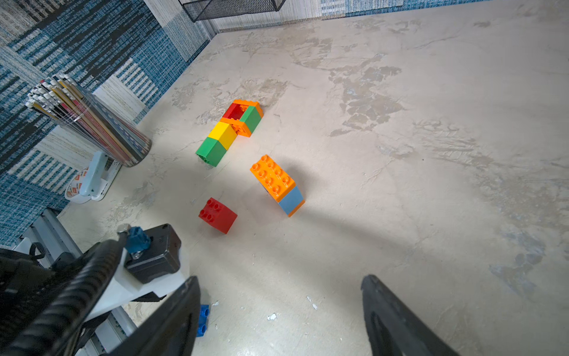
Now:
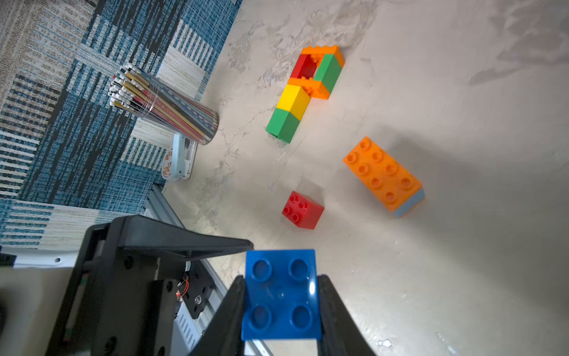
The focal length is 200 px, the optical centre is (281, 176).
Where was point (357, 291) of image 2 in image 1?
[255, 278]
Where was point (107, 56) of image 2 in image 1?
[34, 65]
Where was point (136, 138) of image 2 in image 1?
[40, 152]
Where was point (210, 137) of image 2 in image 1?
[138, 160]
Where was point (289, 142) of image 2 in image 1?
[215, 166]
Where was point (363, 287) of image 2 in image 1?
[260, 274]
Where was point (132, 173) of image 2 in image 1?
[19, 191]
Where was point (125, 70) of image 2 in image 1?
[59, 79]
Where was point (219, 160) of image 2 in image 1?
[143, 181]
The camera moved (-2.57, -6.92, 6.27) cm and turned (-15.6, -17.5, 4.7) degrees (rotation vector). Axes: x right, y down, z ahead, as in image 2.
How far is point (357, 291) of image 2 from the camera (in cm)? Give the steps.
Match in image 1: (255, 278)
Lens distortion: small, but non-square pixels can throw off triangulation
Depth by eye ≈ 21.8 cm
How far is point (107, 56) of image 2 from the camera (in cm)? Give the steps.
Match in image 1: (34, 65)
Lens distortion: small, but non-square pixels can throw off triangulation
Depth by eye ≈ 46.6 cm
